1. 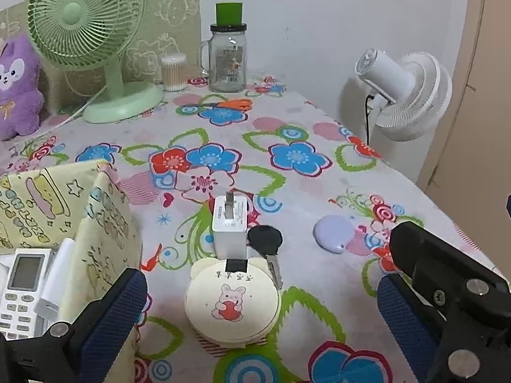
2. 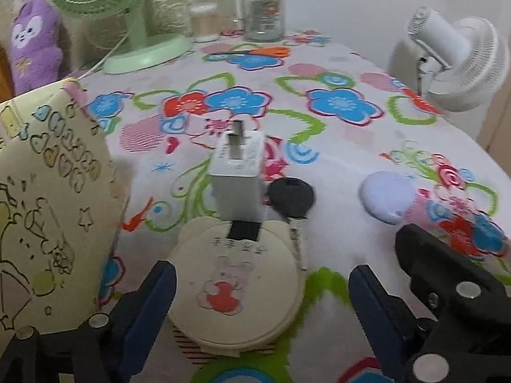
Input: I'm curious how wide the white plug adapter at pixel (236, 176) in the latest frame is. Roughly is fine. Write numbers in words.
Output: three centimetres
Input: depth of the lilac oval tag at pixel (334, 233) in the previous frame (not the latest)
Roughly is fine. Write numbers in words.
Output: twenty-six centimetres
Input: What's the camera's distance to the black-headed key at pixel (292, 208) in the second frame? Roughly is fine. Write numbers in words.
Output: seventeen centimetres
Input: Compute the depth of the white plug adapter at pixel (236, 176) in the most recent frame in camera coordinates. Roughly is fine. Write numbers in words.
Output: fourteen centimetres
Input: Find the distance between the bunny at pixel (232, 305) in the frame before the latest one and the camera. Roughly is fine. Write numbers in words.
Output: twenty centimetres
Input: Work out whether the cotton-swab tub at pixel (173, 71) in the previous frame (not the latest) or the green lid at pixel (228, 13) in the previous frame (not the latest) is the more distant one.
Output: the cotton-swab tub
